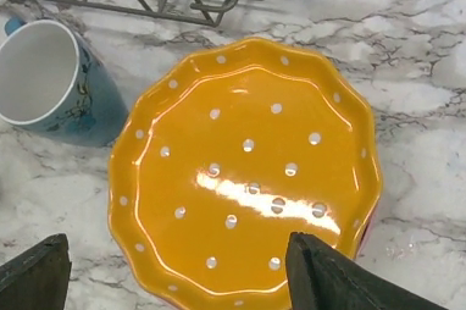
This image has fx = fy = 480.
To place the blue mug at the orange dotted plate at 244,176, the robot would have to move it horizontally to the right in the image.
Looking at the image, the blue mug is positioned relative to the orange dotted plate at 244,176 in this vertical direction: up.
